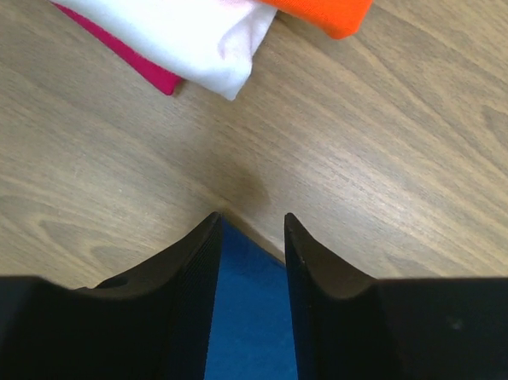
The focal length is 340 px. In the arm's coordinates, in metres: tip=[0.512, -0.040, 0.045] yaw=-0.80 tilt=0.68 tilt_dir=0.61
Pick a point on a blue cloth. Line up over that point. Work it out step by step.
Blue cloth: pixel (250, 348)
Going straight down, the gripper lands at: (246, 206)
Gap right in the picture ≈ 0.001 m
Gap up in the picture ≈ -0.086 m
Picture right, in the arm's axes = (cos(yaw), sin(yaw)) = (cos(-0.80), sin(-0.80)) = (0.697, -0.717)
Picture up, in the arm's axes = (-sin(yaw), cos(yaw)) = (0.717, 0.697)
Move = gap right × picture right + gap up × picture up = 0.001 × (0.697, -0.717) + (-0.086) × (0.717, 0.697) = (-0.061, -0.061) m
Target = tip + move = (0.512, -0.040) + (-0.061, -0.061) = (0.451, -0.101) m
Length of the move = √((-0.061)² + (-0.061)²) = 0.086 m
Lined up already (within 0.02 m)? 0.086 ≥ 0.02, so no
